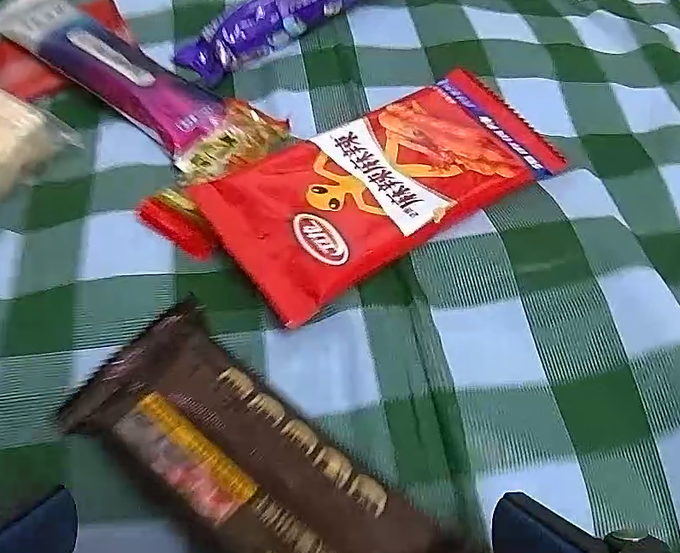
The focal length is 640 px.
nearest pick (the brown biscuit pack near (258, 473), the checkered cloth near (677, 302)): the brown biscuit pack
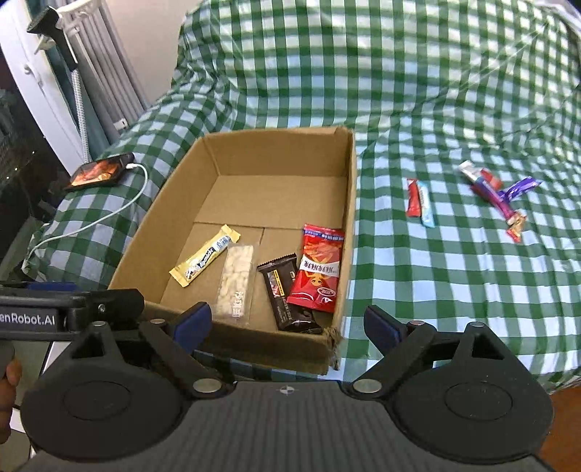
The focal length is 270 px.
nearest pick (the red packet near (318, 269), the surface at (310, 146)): the red packet near (318, 269)
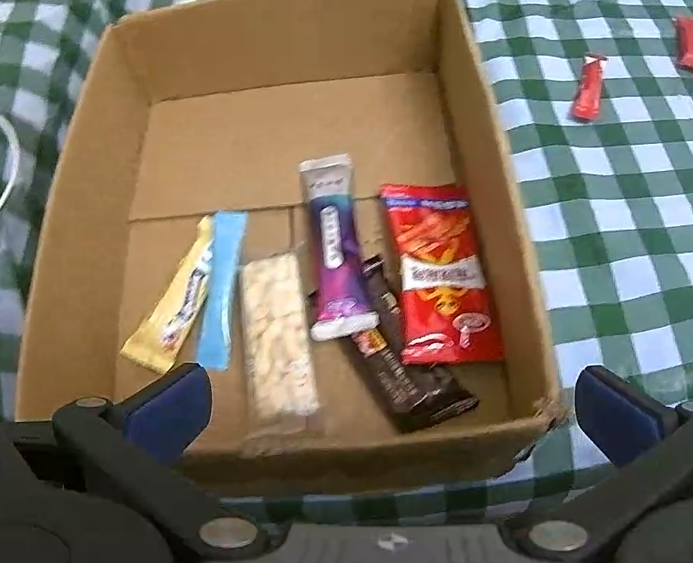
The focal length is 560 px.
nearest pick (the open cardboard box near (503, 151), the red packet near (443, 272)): the open cardboard box
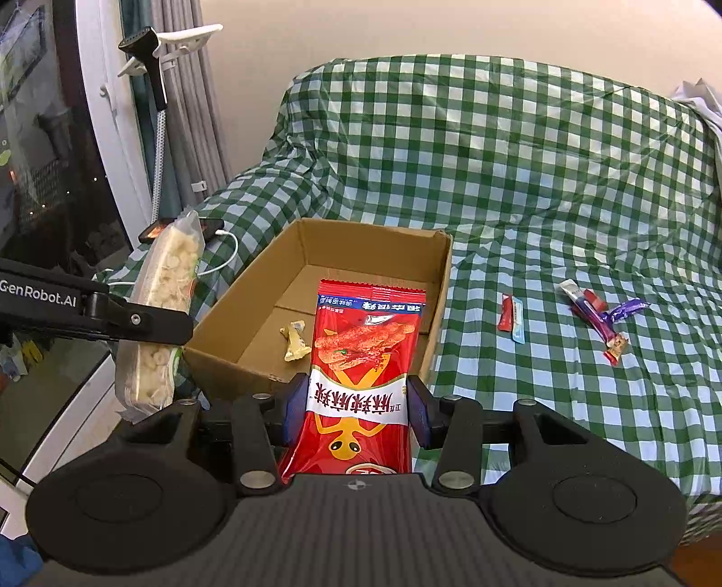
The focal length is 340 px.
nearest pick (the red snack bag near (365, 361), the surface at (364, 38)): the red snack bag near (365, 361)
